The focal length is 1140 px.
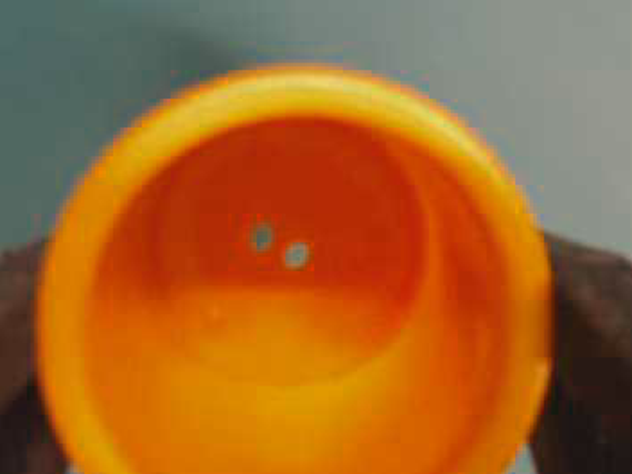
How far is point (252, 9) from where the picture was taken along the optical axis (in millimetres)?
207

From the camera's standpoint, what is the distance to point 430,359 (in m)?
0.150

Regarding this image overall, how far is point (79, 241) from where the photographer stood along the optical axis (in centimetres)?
11.6

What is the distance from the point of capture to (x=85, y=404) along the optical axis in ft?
0.394

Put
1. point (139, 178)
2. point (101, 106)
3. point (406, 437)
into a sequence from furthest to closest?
1. point (101, 106)
2. point (406, 437)
3. point (139, 178)

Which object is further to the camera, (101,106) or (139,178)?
(101,106)

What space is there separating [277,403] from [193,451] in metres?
0.018

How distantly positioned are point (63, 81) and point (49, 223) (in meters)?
0.027

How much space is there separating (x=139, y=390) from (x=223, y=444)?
0.045ft

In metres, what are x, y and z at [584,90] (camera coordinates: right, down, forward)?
(0.052, -0.028, 0.220)

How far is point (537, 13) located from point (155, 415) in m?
0.116

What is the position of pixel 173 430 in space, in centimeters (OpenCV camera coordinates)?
(-1.8, 2.4, 14.1)

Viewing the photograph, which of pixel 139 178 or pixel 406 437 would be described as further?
pixel 406 437

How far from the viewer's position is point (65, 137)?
0.686ft

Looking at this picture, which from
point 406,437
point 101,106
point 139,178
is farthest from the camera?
point 101,106

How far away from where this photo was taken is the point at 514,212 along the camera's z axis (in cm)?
12.0

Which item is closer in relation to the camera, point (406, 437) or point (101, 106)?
point (406, 437)

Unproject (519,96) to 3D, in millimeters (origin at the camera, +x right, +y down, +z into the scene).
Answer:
(39, -27, 218)

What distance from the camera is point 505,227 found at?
120 mm

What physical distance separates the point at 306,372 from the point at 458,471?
3.7 cm

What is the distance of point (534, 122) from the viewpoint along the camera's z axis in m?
0.220

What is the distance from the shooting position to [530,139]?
0.726ft

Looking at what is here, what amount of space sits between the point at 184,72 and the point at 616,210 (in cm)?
9.0
